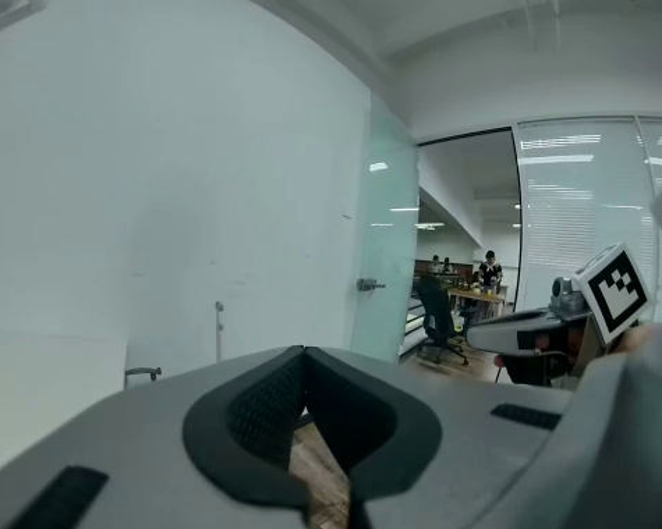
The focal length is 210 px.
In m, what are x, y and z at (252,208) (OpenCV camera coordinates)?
(-0.345, -0.250, 0.869)

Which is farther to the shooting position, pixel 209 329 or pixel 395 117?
pixel 395 117

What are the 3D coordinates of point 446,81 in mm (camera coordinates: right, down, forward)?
(1349, -1971, 1712)

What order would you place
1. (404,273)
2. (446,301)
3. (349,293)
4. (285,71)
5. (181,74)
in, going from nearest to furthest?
(181,74)
(285,71)
(349,293)
(404,273)
(446,301)

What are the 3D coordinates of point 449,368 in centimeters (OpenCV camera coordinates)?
(145.4, 127.4, 233.3)

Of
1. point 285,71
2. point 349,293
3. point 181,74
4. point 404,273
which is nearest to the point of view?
point 181,74

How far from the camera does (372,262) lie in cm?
152.6

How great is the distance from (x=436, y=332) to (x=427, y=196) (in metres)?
1.897

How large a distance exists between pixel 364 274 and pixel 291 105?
1.159 m

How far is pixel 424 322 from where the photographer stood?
105.79 inches

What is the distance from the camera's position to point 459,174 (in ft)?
12.707

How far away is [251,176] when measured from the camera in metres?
0.841

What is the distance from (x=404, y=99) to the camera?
1.975 metres

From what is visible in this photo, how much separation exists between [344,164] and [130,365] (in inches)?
59.98

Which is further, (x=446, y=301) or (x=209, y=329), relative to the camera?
(x=446, y=301)

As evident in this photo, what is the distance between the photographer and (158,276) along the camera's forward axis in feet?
2.050

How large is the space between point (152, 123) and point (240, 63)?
1.761 ft

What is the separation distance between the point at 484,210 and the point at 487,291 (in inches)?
129.51

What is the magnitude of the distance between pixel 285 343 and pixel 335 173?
1027mm

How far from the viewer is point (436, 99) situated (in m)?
1.814

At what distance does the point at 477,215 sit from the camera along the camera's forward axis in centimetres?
568.3

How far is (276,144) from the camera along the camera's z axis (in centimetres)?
90.7

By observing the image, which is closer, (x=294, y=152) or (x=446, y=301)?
(x=294, y=152)
